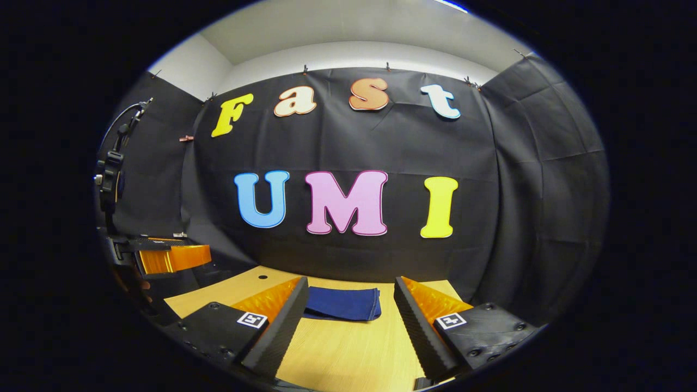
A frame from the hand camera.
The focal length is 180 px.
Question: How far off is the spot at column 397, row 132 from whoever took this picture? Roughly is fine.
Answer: 719 mm

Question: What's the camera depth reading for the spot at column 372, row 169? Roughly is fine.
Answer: 735 mm

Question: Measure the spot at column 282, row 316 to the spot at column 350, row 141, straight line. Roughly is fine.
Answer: 766 mm

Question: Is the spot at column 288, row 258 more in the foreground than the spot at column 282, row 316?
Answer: nope

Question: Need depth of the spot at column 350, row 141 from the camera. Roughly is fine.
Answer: 740 mm

